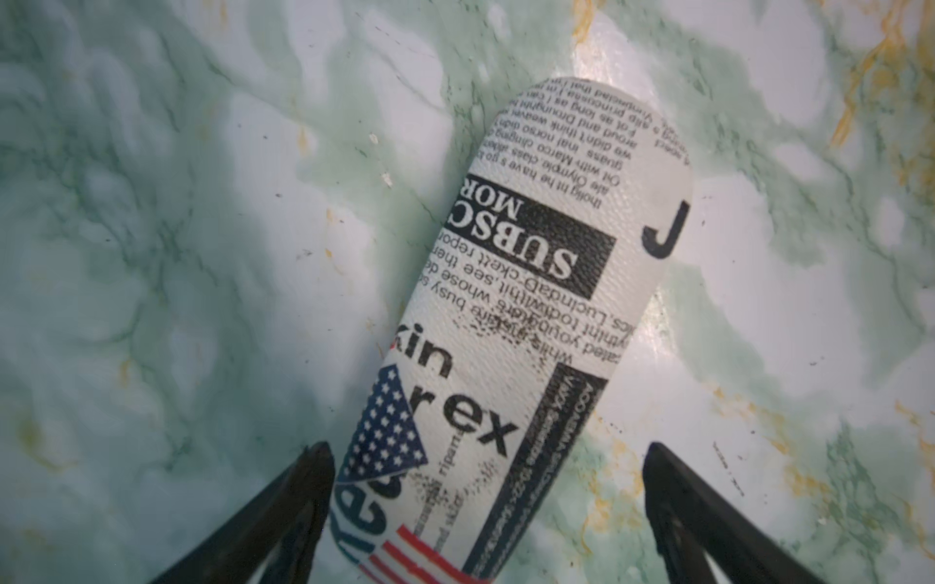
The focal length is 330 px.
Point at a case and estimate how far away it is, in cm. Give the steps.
Location: (536, 283)
Edges: (411, 296), (605, 389)
Size in pixels = sqrt((605 - 411)^2 + (389 - 296)^2) = 215 px
True size: about 5.7 cm
Distance from the camera = focal length * true size / size in pixels = 330 * 5.7 / 215 = 8.7 cm
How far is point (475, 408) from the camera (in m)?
0.084
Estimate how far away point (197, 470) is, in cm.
12.6
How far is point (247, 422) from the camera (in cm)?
12.4
